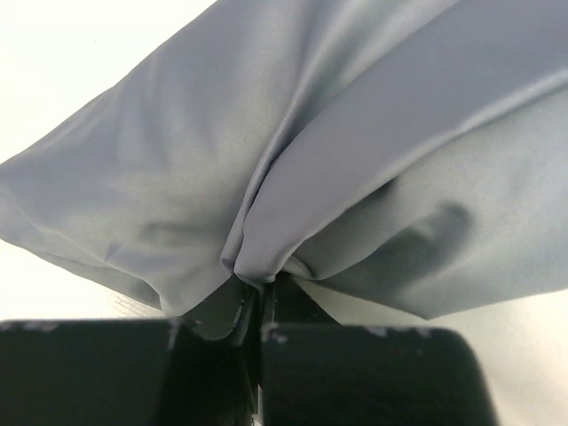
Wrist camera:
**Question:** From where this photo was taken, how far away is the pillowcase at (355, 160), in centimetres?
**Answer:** Somewhere near 12.1 centimetres.

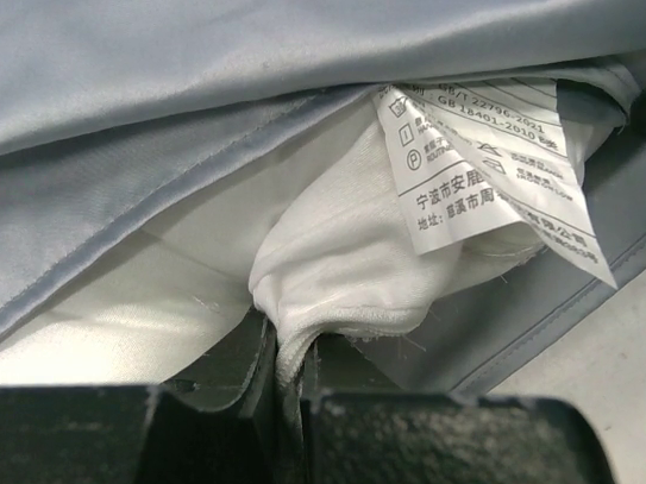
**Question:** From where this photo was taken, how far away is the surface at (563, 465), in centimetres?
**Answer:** Somewhere near 3.1 centimetres.

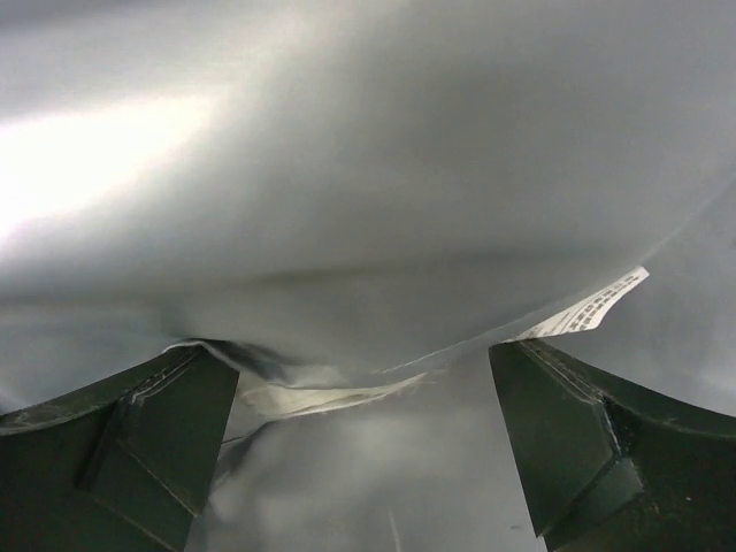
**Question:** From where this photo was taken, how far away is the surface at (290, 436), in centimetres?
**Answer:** Somewhere near 16.4 centimetres.

